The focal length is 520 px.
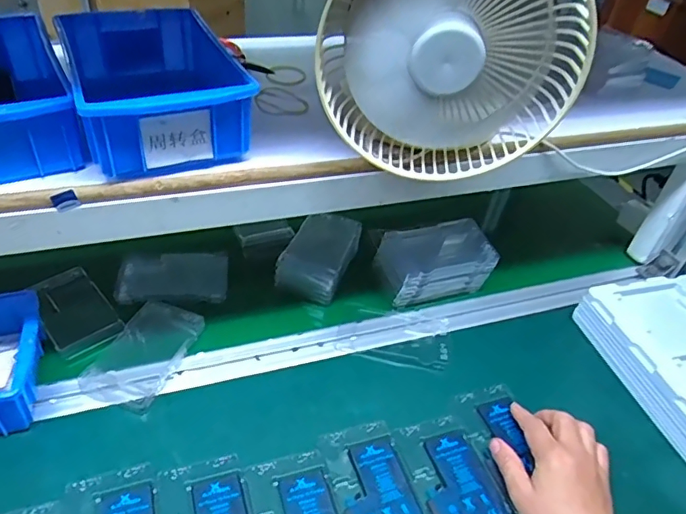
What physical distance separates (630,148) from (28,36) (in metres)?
0.62

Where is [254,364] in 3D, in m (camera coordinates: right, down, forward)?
(-0.097, 0.119, 0.573)

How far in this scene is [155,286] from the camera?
2.037 feet

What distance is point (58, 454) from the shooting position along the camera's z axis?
0.46 meters

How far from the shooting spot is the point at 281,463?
481 mm

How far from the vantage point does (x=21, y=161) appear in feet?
1.26

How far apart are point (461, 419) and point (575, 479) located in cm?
11.5

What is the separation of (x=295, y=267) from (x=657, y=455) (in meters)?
0.42

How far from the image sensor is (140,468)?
458 millimetres

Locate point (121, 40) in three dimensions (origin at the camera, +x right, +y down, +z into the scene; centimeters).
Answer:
(-21.6, -21.2, 50.3)

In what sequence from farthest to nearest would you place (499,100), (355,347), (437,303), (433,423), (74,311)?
(74,311) > (437,303) > (355,347) > (433,423) > (499,100)

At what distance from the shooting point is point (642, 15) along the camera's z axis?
6.811 feet

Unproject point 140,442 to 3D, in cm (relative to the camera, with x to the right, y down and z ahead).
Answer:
(-18.7, 17.1, 47.6)

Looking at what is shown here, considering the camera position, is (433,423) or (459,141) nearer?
(459,141)

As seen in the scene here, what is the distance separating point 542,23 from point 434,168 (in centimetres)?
13.7

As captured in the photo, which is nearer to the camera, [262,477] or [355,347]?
[262,477]

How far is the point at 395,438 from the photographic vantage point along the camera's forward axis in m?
0.52

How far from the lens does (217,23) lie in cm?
238.9

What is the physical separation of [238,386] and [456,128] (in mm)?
335

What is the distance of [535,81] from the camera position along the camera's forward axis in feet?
1.41

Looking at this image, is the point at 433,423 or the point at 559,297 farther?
the point at 559,297

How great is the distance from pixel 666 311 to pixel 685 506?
216mm

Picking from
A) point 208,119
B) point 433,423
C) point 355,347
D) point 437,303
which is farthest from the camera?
point 437,303
